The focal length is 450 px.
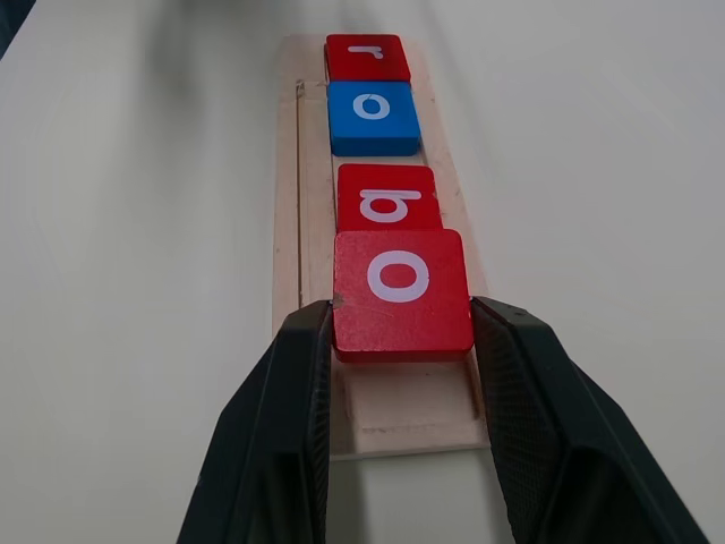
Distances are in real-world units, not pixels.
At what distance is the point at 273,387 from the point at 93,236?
10.4 cm

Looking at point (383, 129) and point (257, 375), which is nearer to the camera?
point (257, 375)

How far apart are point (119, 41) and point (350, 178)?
0.133 meters

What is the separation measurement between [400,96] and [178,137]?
0.276 feet

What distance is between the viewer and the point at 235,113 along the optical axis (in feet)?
0.571

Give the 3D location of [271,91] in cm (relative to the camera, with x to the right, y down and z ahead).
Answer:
(-3.5, -7.6, 18.3)

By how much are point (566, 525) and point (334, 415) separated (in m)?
0.057

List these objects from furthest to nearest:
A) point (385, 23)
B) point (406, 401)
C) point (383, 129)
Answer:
point (385, 23)
point (383, 129)
point (406, 401)

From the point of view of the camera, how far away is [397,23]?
0.213 m

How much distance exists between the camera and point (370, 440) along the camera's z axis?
106 mm

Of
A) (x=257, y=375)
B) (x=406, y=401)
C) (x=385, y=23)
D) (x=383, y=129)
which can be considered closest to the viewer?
(x=257, y=375)

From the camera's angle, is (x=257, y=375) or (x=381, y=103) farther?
(x=381, y=103)

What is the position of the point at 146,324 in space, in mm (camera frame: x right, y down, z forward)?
(-59, 14, 125)

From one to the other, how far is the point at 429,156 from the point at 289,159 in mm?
49

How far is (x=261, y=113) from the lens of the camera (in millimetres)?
176

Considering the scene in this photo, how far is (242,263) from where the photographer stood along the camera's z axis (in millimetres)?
138

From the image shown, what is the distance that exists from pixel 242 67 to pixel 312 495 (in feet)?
0.586

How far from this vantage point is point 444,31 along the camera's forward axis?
21.3cm

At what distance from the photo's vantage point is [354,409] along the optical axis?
109 mm

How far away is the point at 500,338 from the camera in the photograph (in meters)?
0.083

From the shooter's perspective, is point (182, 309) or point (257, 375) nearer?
point (257, 375)

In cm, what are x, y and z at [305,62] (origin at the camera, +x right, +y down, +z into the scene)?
(-2.1, -8.6, 18.0)

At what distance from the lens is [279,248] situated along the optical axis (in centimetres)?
13.5
